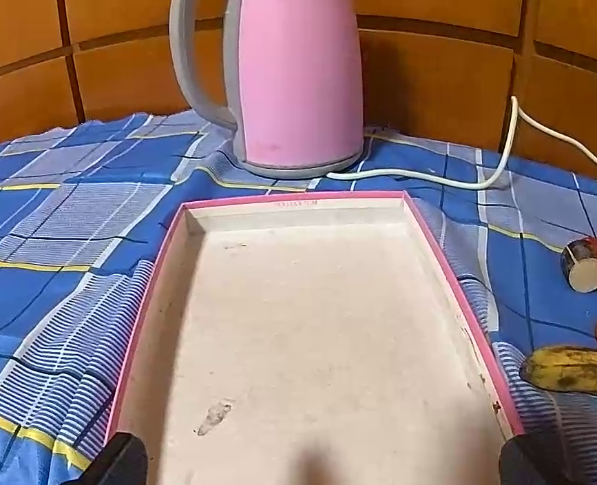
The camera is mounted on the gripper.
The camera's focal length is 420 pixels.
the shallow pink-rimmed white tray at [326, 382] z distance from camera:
22 centimetres
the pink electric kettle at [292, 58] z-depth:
36 centimetres
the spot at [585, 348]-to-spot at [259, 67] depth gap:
17 centimetres
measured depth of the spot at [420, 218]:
30 centimetres
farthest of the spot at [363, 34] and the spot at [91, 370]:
the spot at [363, 34]
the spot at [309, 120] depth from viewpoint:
40 centimetres
